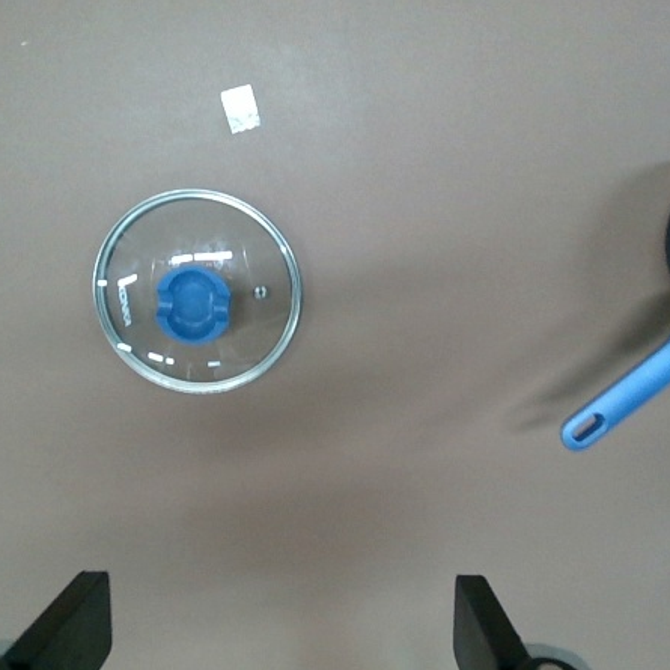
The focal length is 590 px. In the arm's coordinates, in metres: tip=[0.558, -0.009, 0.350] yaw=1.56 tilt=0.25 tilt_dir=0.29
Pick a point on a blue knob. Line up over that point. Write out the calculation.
Blue knob: at (191, 316)
Where the gripper would land: (278, 305)
Offset right in the image: about -0.067 m
Offset up in the image: about 0.003 m
Image right, in the arm's axes = (cos(yaw), sin(yaw)) = (cos(1.56), sin(1.56)) = (0.011, 1.000)
Image up, in the arm's axes = (-sin(yaw), cos(yaw)) = (-1.000, 0.011)
Move = offset right * image right + offset up * image up = -0.067 * (0.011, 1.000) + 0.003 * (-1.000, 0.011) = (-0.004, -0.067) m
Target = tip + move = (0.558, -0.009) + (-0.004, -0.067) = (0.554, -0.076) m
Distance to move = sqrt((-0.004)^2 + (-0.067)^2) = 0.067 m
Lined up before the move (within 0.02 m)? 0.067 >= 0.02, so no
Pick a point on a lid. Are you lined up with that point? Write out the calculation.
Lid: at (194, 271)
Where the gripper would land: (278, 305)
Offset right in the image: about -0.061 m
Offset up in the image: about 0.038 m
Image right, in the arm's axes = (cos(yaw), sin(yaw)) = (cos(1.56), sin(1.56)) = (0.011, 1.000)
Image up, in the arm's axes = (-sin(yaw), cos(yaw)) = (-1.000, 0.011)
Move = offset right * image right + offset up * image up = -0.061 * (0.011, 1.000) + 0.038 * (-1.000, 0.011) = (-0.039, -0.061) m
Target = tip + move = (0.558, -0.009) + (-0.039, -0.061) = (0.519, -0.070) m
Distance to move = sqrt((-0.039)^2 + (-0.061)^2) = 0.072 m
Lined up (within 0.02 m)? 0.072 >= 0.02, so no
